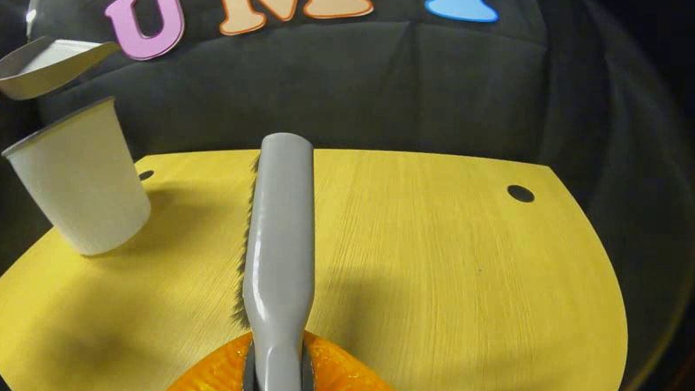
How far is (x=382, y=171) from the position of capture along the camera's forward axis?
0.498 m

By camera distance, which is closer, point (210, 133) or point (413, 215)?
point (413, 215)

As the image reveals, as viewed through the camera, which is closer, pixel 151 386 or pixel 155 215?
pixel 151 386

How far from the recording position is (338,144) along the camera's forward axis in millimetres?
619

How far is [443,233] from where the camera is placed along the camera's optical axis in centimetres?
35.3

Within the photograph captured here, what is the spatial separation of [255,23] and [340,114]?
289mm

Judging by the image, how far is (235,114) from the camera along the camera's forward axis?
1.997ft

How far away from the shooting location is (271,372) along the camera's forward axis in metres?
0.086

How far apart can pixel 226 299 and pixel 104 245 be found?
240 millimetres

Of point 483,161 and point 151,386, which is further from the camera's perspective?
point 483,161

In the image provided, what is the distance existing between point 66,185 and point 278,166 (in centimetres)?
32.6

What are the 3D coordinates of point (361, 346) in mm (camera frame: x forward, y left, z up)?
(219, -20, -143)

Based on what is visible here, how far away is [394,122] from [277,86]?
10.05 inches

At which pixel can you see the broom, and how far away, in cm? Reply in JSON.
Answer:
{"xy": [278, 248], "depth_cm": 12.2}

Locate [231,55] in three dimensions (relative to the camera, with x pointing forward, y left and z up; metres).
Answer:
(0.540, 0.225, 0.363)

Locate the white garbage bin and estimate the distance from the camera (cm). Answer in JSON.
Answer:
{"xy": [78, 178], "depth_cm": 25.3}

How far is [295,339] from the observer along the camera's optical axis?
0.100 metres

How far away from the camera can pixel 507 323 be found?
0.765 ft

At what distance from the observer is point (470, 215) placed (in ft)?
1.270

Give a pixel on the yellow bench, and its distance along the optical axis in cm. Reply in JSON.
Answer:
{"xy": [462, 292], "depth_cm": 27.1}
